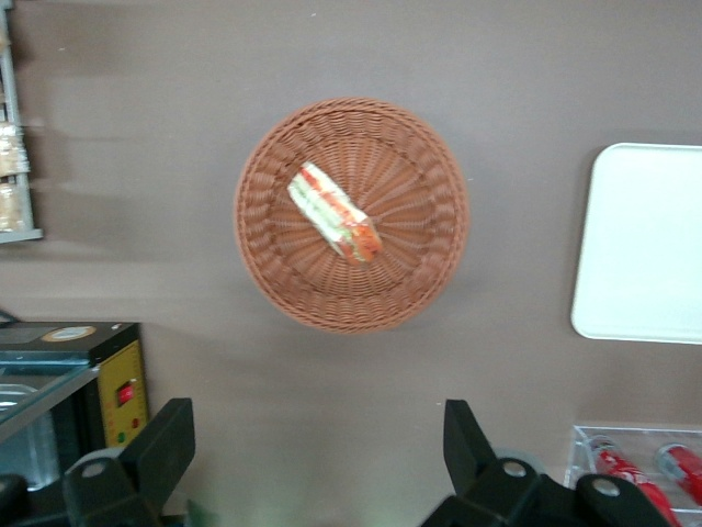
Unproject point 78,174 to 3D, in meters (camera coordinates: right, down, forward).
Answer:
(-0.387, -0.133, 0.593)

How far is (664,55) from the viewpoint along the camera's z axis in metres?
0.531

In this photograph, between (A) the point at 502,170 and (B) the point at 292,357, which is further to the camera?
(B) the point at 292,357

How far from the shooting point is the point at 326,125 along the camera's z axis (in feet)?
1.752

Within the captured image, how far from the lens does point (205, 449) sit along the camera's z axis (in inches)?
26.27

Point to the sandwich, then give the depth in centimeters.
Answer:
(335, 212), 48.8 centimeters

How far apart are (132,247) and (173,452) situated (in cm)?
55.3

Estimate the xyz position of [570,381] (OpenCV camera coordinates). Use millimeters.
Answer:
(317, 164, 619)

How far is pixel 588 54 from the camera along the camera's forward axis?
535mm

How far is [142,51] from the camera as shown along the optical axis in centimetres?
55.9

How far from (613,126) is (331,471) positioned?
0.636 meters

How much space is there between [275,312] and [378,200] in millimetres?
219

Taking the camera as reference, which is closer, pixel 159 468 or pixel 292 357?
pixel 159 468

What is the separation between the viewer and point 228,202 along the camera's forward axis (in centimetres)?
59.1

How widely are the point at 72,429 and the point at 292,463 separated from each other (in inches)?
12.14

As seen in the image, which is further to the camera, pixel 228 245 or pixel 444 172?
pixel 228 245

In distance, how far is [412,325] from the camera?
24.15 inches

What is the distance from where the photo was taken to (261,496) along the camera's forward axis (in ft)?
2.229
